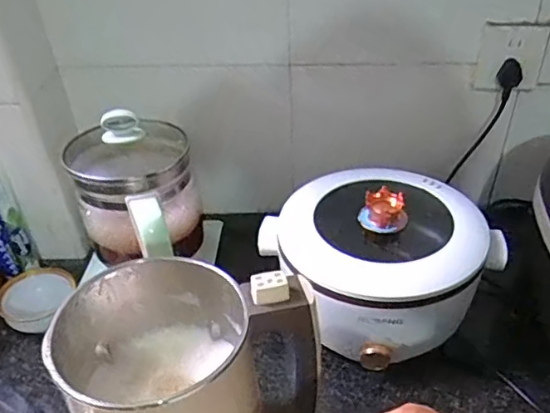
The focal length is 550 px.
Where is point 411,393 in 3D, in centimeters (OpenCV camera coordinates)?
(16.7, 22.8, 63.5)

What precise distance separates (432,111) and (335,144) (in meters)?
0.154

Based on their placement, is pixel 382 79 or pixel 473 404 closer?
pixel 473 404

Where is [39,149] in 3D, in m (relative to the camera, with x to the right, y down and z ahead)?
(-0.308, -0.069, 0.772)

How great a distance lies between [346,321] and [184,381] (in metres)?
0.199

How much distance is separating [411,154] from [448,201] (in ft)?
0.644

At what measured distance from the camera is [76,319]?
48.9 cm

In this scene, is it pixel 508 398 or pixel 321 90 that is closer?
pixel 508 398

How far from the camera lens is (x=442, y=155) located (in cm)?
88.2

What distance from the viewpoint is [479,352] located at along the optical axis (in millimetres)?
652

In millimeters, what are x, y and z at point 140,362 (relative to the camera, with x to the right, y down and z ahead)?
(-126, 150, 517)

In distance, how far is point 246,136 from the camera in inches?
34.24

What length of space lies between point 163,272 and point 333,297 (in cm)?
19.5

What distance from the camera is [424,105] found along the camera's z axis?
0.830 meters

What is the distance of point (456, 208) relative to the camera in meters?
0.691

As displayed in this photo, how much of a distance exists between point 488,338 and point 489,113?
350 mm

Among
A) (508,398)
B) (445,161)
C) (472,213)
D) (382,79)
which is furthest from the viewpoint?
(445,161)

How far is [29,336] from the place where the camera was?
2.427 ft

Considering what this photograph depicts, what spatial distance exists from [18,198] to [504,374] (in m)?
0.691

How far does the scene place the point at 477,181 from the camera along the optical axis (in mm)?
904

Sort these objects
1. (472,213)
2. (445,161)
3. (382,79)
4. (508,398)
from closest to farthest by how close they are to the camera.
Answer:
1. (508,398)
2. (472,213)
3. (382,79)
4. (445,161)

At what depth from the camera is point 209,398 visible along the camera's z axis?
1.548ft
